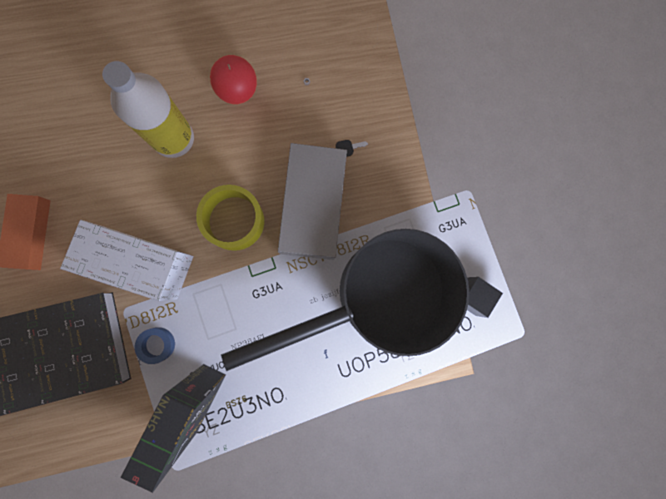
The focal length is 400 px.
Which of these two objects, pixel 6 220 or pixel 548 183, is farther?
pixel 548 183

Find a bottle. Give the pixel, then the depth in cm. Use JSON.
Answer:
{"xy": [148, 110], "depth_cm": 48.7}

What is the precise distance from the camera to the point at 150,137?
541 mm

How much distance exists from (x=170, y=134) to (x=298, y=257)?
0.251 meters

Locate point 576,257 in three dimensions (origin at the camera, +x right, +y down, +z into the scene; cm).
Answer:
(88.9, 2.9, 146.7)

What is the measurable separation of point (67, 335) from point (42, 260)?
12.6 centimetres

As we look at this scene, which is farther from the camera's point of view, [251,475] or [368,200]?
[251,475]

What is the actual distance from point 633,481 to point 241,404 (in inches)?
60.94

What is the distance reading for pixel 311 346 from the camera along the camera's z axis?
61.4 cm

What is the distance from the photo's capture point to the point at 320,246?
1.908 ft

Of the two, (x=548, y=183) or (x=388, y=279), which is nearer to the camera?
(x=388, y=279)

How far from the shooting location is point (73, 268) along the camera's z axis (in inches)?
20.71

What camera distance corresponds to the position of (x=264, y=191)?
631 millimetres

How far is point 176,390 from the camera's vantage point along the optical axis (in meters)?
0.454

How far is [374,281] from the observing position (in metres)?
0.625

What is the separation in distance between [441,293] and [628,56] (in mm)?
1573

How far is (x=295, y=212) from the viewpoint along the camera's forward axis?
0.583m

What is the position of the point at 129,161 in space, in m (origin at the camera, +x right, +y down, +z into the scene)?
(-0.314, -0.136, 0.621)

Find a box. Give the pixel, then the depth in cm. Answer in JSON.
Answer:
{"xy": [312, 201], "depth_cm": 58.7}
